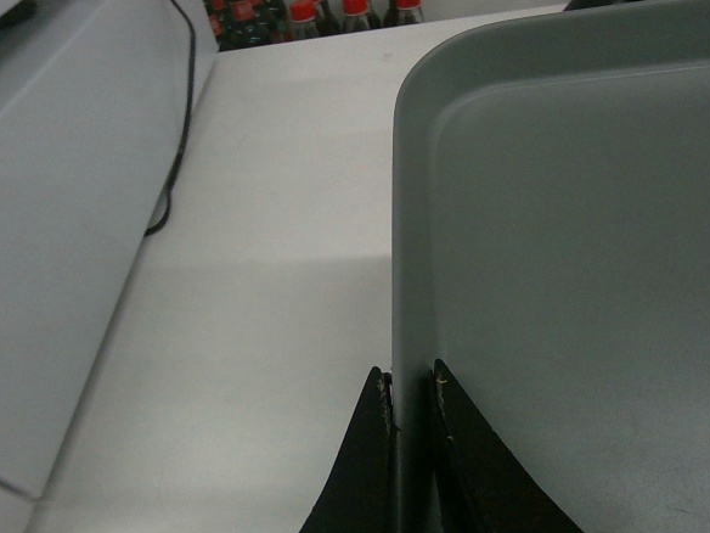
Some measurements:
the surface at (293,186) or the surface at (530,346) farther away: The surface at (293,186).
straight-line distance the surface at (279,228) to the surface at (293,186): 1.7 inches.
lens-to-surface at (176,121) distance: 15.4 inches.
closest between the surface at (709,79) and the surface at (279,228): The surface at (709,79).
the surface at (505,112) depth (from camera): 5.7 inches.
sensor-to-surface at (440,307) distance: 4.5 inches.
